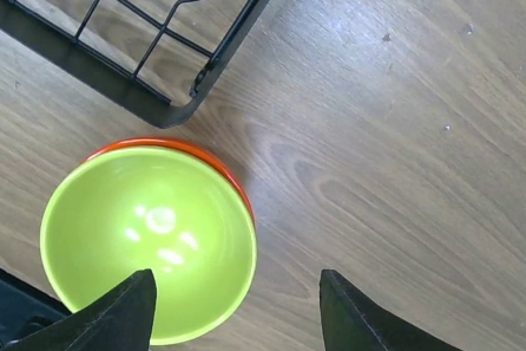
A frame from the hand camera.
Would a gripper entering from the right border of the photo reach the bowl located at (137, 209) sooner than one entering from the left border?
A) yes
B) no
B) no
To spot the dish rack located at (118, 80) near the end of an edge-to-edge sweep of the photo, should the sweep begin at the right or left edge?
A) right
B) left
A) right
